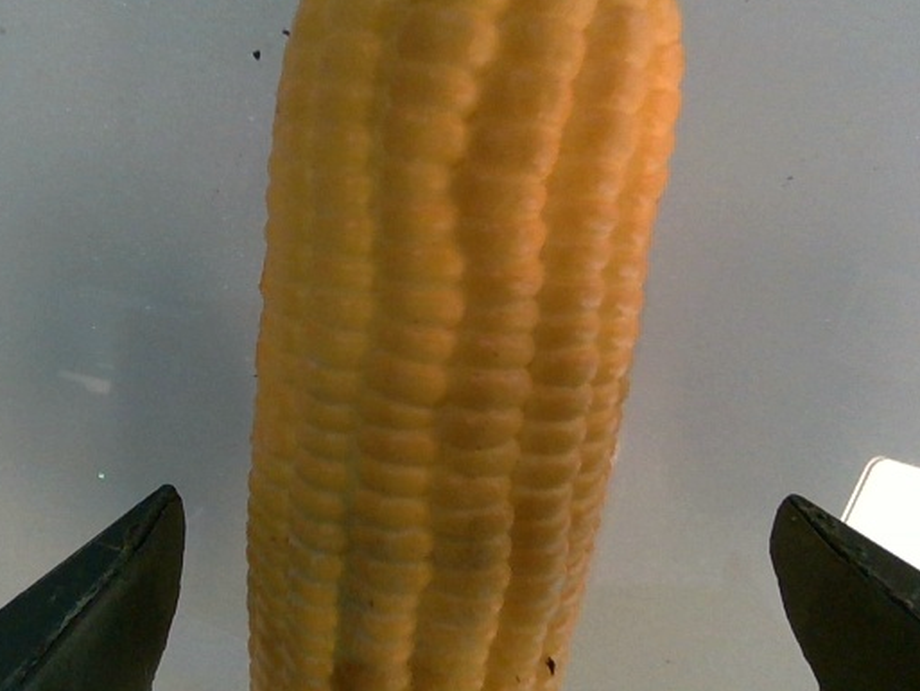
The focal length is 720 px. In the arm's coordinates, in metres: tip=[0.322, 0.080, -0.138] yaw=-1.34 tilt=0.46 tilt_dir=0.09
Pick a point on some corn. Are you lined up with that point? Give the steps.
Corn: at (454, 329)
Spot straight below the gripper: (474, 517)
Gap right in the image ≈ -0.006 m
Gap up in the image ≈ 0.027 m
Image right, in the arm's axes = (cos(yaw), sin(yaw)) = (cos(-1.34), sin(-1.34)) = (0.229, -0.973)
Image up, in the arm's axes = (-sin(yaw), cos(yaw)) = (0.973, 0.229)
Move = gap right * image right + gap up * image up = -0.006 * (0.229, -0.973) + 0.027 * (0.973, 0.229) = (0.025, 0.012) m
Goal = tip + move = (0.322, 0.080) + (0.025, 0.012) = (0.347, 0.092) m
Distance to move = sqrt(0.025^2 + 0.012^2) = 0.028 m
Lined up (within 0.02 m)? 0.028 >= 0.02, so no
